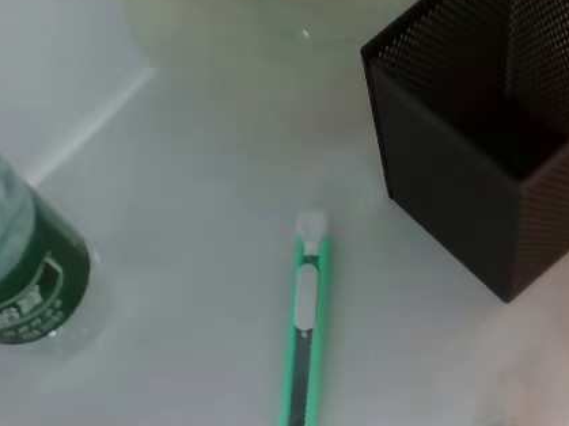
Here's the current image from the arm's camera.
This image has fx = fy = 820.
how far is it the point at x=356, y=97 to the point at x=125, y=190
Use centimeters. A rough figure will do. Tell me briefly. That's roughly 12 centimetres.
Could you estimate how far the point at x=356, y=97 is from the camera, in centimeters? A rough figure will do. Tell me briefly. The depth is 39 centimetres.
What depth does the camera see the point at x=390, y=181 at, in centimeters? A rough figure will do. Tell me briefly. I'd say 35 centimetres.
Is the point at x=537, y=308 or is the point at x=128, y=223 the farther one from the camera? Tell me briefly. Looks like the point at x=128, y=223.
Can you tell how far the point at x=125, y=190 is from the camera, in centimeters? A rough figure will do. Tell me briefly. Roughly 40 centimetres from the viewpoint.
